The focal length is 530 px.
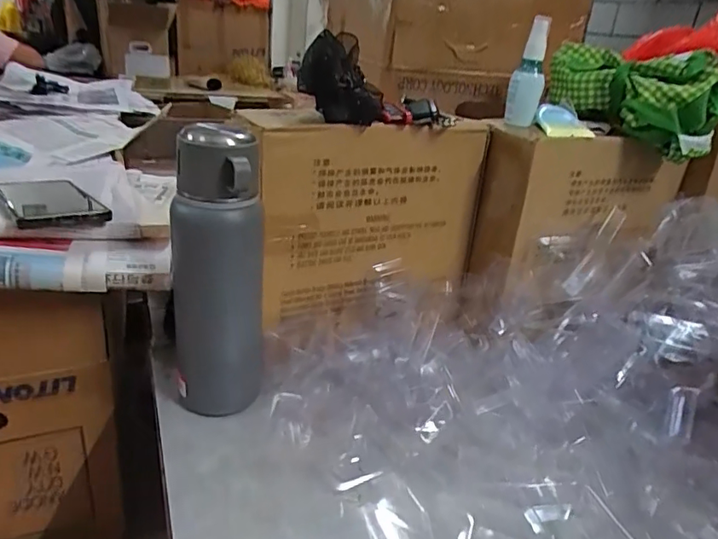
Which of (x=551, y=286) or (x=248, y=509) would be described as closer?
(x=248, y=509)

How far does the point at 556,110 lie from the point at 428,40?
243mm

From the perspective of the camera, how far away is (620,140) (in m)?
0.645

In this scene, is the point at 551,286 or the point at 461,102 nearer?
the point at 551,286

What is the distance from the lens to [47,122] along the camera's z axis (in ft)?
3.708

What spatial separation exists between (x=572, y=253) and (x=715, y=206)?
0.175m

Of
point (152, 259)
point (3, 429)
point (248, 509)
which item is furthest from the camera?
point (3, 429)

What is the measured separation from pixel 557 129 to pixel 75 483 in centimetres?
74.6

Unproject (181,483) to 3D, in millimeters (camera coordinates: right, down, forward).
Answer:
(-155, 186, 464)

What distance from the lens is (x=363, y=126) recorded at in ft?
1.861

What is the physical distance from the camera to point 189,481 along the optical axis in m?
0.467

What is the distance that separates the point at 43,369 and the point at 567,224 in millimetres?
644

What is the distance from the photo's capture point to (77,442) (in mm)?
660

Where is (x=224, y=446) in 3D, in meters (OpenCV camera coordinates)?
(-0.128, 0.168, 0.507)

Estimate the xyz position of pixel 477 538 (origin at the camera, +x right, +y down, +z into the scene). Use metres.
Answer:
(0.096, 0.217, 0.429)

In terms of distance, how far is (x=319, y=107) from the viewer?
609 millimetres

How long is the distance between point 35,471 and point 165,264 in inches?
13.64

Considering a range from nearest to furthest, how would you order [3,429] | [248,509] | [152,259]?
[248,509]
[152,259]
[3,429]

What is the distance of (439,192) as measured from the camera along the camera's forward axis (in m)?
0.647

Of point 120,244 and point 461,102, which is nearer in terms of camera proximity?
point 120,244

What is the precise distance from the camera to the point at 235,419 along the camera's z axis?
0.541 m

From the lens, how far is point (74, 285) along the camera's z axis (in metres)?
0.503

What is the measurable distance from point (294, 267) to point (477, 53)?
0.451 metres
